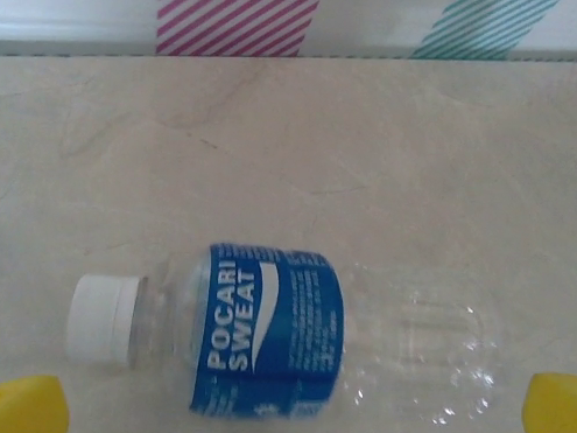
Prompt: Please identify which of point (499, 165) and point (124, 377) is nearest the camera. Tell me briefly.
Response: Should be point (124, 377).

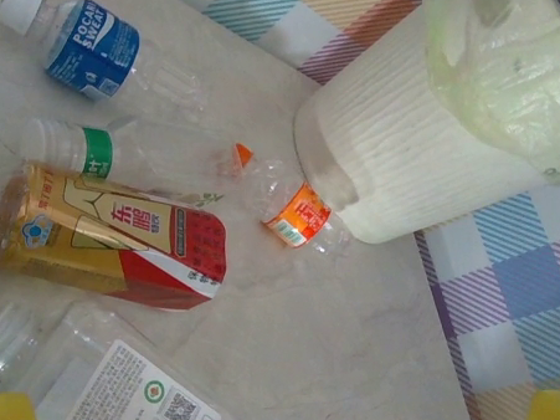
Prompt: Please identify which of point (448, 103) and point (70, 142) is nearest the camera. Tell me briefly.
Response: Should be point (70, 142).

